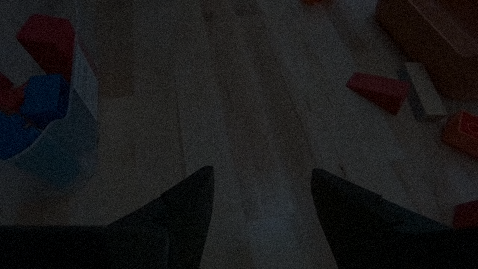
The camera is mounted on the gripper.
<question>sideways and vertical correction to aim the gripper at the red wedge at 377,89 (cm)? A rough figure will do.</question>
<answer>14 centimeters right, then 1 centimeter up</answer>
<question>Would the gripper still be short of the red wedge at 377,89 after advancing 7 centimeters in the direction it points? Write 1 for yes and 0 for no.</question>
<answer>1</answer>
